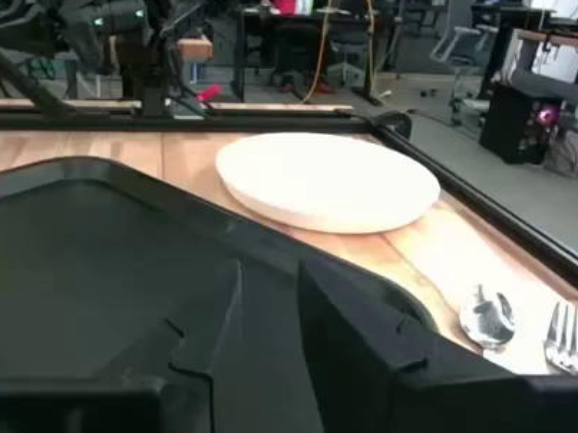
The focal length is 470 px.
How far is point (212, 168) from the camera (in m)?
0.604
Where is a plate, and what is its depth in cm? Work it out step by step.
Position in the image: (330, 184)
Edges: (218, 171), (438, 195)
Apparent span = √((438 - 218)² + (195 - 171)²) = 221 px
Real span ≈ 25.0 cm
Distance = focal length × real span / apparent span = 470 × 25.0 / 221 = 53.2 cm
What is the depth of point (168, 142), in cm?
68.3
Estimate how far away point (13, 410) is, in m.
0.034
